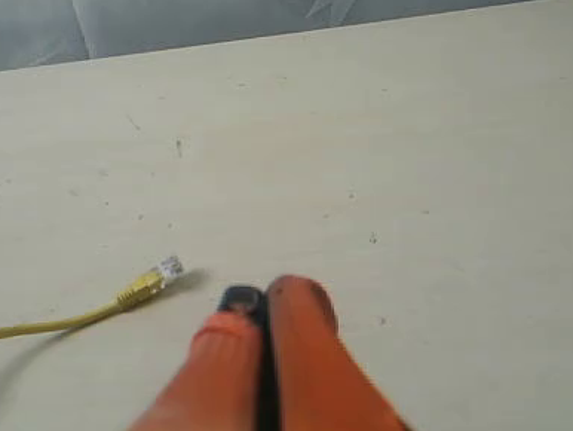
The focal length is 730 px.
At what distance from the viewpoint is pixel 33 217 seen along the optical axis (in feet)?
1.58

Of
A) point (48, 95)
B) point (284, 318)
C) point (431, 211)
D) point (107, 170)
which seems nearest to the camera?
point (284, 318)

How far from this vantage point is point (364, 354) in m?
0.36

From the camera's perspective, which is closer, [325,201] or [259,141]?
[325,201]

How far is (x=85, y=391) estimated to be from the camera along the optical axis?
36.1 cm

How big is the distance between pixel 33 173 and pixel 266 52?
237 millimetres

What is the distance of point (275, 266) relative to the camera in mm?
416

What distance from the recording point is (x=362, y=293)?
1.289 ft

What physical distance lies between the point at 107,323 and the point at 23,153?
21.3 centimetres

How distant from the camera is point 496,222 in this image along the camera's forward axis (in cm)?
42.7

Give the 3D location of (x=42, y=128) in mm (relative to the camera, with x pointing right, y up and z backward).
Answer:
(-195, 69, -579)

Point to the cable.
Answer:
(23, 330)

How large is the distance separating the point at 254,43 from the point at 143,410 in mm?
407

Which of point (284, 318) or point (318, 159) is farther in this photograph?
point (318, 159)

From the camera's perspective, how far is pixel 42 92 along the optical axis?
2.083 ft

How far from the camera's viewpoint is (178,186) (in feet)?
1.61

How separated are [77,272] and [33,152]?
0.16 meters

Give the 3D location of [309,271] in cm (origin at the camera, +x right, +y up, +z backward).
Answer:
(1.3, -3.1, -41.1)
